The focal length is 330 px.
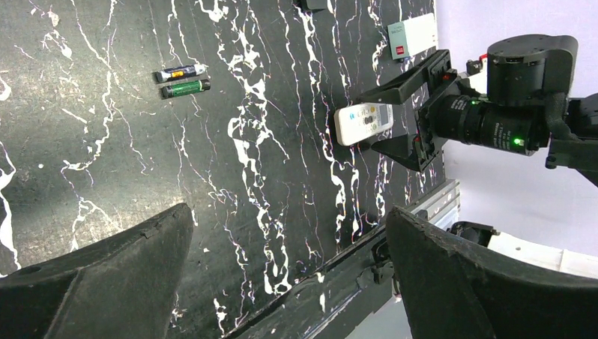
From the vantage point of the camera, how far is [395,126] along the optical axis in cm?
56.6

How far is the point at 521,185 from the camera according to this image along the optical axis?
27.47 inches

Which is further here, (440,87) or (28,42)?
(440,87)

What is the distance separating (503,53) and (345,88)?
19.7 cm

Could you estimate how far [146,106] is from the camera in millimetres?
264

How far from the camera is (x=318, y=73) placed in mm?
415

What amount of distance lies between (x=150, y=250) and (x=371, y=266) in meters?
0.475

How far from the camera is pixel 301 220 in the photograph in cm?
40.6

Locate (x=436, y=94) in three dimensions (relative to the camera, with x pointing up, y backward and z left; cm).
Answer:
(9.2, -40.4, -17.0)

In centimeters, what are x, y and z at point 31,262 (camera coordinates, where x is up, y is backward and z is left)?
(-6.3, -21.4, 18.2)

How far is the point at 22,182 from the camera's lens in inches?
8.22

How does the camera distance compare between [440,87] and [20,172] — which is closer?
[20,172]

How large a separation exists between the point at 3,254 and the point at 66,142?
0.269 ft

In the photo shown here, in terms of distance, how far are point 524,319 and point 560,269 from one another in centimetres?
47.5

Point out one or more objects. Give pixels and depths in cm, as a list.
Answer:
- white box [413,37]: 53.2 cm

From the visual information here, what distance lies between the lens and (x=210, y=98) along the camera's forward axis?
0.307 m

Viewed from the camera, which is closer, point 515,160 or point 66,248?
point 66,248

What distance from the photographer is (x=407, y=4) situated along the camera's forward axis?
578mm
